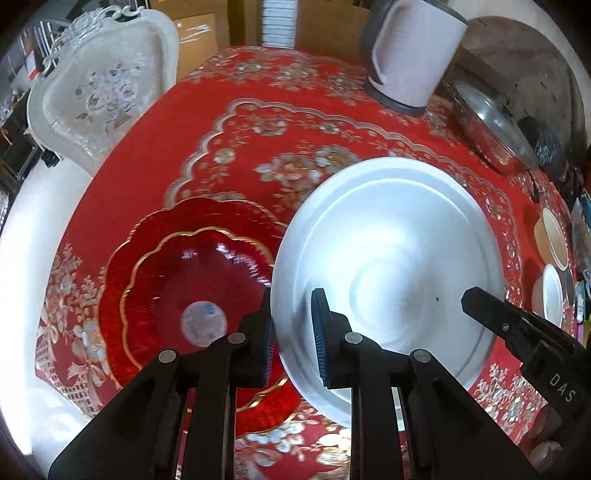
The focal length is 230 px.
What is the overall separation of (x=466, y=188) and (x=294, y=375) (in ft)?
1.236

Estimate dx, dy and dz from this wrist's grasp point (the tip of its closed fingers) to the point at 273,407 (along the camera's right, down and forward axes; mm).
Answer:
(-14, 85, 3)

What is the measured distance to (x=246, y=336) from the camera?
78 millimetres

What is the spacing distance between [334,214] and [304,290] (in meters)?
0.043

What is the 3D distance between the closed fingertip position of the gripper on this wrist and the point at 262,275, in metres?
0.073

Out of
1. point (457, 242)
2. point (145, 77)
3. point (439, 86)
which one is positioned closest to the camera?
point (457, 242)

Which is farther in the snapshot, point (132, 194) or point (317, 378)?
point (132, 194)

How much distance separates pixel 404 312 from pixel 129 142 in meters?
0.427

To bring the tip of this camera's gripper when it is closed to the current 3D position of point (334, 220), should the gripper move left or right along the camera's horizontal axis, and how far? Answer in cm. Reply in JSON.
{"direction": "right", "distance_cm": 2.3}

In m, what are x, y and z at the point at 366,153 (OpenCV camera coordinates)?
(0.102, -0.123, 0.287)

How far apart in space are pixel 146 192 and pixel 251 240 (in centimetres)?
16.7

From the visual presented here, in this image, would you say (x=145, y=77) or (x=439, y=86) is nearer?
(x=439, y=86)

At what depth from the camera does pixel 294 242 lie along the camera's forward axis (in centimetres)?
10.5

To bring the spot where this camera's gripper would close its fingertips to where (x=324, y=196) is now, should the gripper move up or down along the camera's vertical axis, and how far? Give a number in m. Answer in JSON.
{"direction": "up", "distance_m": 0.058}

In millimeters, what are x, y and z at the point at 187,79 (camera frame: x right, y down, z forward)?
(-220, -339, 349)

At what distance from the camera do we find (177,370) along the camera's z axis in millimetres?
60

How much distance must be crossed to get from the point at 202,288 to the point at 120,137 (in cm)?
63.5

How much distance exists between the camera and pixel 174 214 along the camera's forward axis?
184mm

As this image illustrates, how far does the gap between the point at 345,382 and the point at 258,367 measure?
30 millimetres

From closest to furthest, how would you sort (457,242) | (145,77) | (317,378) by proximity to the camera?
(317,378), (457,242), (145,77)

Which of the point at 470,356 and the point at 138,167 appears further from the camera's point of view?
the point at 138,167

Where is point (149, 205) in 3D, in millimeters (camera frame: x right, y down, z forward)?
(-173, -44, 234)

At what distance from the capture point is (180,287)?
196mm

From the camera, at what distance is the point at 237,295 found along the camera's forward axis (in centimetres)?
20.1

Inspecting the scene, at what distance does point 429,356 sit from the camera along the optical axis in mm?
63

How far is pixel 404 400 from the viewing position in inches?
2.24

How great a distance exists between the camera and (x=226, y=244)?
19.8cm
